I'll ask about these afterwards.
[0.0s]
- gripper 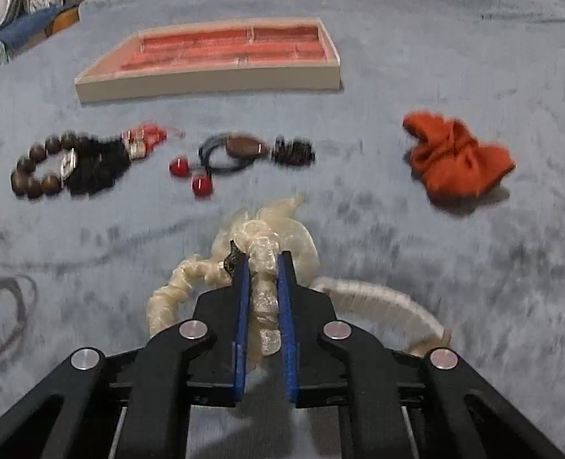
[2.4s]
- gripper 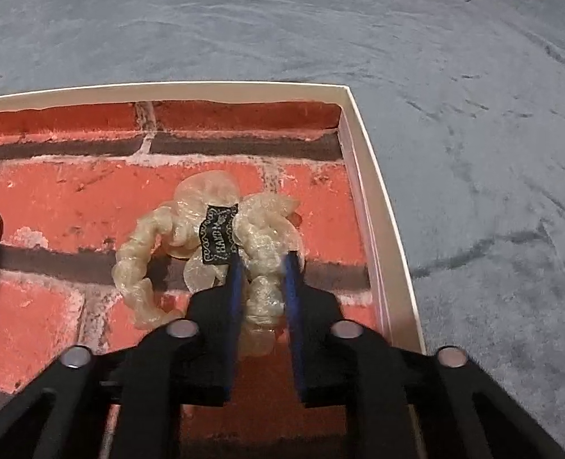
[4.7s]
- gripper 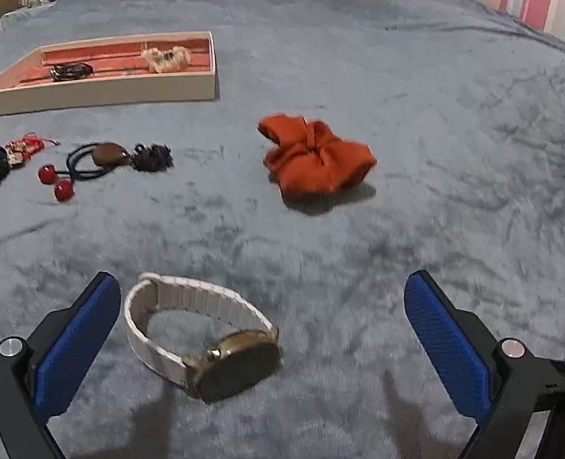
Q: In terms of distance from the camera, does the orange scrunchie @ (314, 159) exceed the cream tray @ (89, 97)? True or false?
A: False
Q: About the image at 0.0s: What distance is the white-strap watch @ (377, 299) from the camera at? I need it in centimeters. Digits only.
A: 18.1
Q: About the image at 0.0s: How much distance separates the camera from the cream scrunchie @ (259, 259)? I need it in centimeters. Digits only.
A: 11.9
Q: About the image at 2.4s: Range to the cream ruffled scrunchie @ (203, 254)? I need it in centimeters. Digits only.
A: 13.4
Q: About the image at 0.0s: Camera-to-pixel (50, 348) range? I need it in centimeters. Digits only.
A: 15.8
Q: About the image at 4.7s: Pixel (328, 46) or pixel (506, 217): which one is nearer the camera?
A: pixel (506, 217)
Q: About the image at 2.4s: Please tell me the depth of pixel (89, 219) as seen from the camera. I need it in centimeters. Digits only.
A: 15.9
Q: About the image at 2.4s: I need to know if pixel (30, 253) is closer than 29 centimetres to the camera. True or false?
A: True
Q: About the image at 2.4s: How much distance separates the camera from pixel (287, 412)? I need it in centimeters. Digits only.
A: 11.8
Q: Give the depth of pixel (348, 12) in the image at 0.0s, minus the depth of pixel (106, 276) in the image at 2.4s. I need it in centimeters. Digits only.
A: 53.3
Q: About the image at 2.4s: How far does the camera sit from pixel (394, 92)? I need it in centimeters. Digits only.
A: 24.4
